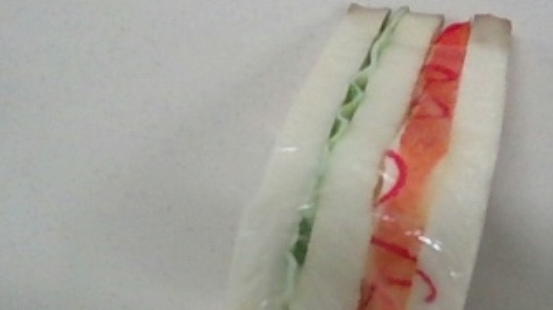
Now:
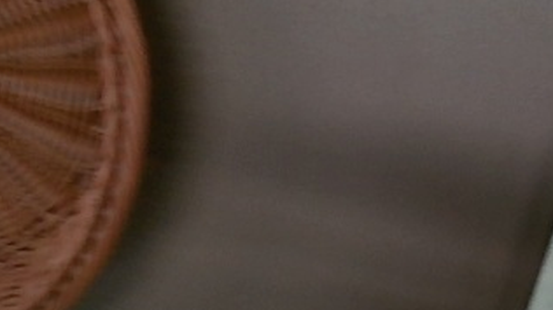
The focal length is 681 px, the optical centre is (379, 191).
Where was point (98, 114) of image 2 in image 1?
out of view
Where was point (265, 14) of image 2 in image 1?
out of view
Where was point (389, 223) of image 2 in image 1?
out of view
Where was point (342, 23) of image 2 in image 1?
out of view
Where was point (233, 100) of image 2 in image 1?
out of view
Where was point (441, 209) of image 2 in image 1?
out of view
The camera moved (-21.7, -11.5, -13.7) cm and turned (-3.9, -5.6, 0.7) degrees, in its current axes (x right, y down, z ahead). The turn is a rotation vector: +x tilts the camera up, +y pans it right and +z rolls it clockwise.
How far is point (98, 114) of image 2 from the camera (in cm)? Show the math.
Match in image 1: out of view, so can't triangulate
Depth ≈ 34.2 cm
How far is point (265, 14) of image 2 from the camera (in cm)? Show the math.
Match in image 1: out of view, so can't triangulate
Depth ≈ 33.4 cm
